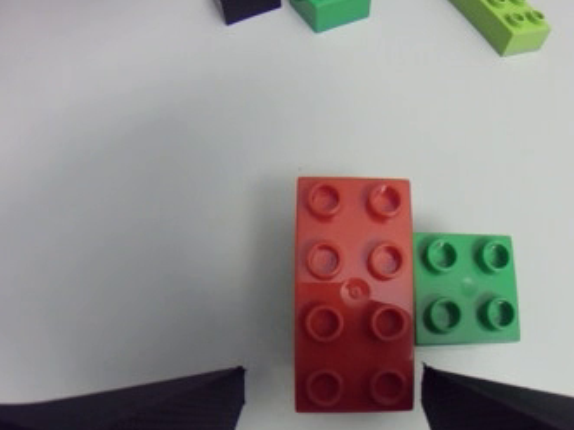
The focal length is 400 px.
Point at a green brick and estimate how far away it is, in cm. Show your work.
Pixel: (470, 285)
Opposite edges: (465, 235), (467, 344)
Span in pixels = √((467 - 465)² + (344 - 235)²) = 109 px
Physical span ≈ 3.0 cm
Distance = focal length · physical span / span in pixels = 400 · 3.0 / 109 = 11.0 cm
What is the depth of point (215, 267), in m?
0.143
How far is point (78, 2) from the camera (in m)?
0.183
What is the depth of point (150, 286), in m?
0.141
